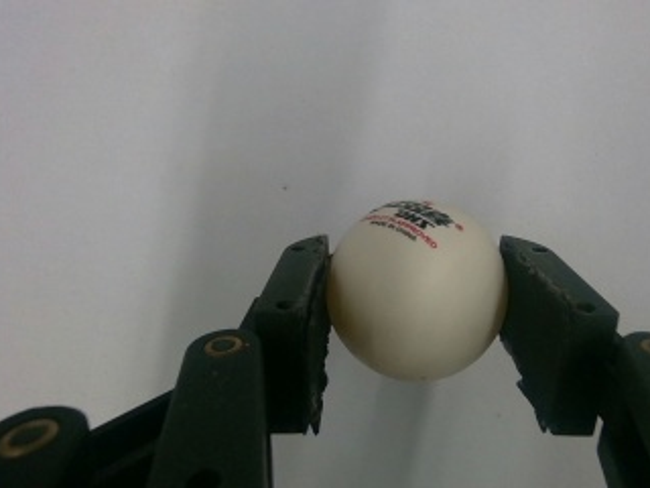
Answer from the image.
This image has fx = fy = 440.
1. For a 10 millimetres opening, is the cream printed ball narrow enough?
Nope
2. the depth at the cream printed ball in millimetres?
Approximately 70 millimetres
